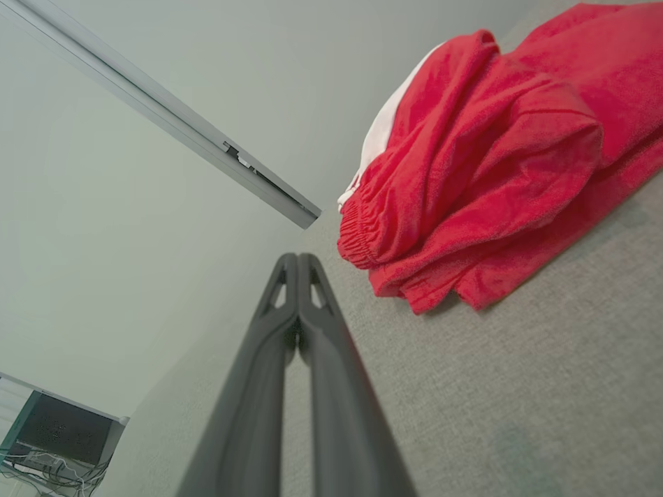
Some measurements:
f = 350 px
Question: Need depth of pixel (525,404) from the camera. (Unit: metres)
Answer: approx. 0.161 metres

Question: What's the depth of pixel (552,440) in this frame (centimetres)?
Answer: approx. 14.7 centimetres

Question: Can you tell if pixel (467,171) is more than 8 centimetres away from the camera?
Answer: yes

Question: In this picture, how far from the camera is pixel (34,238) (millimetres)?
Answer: approx. 740 millimetres

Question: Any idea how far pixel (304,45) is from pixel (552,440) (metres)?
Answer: approx. 0.644 metres

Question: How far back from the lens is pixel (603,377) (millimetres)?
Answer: approx. 147 millimetres

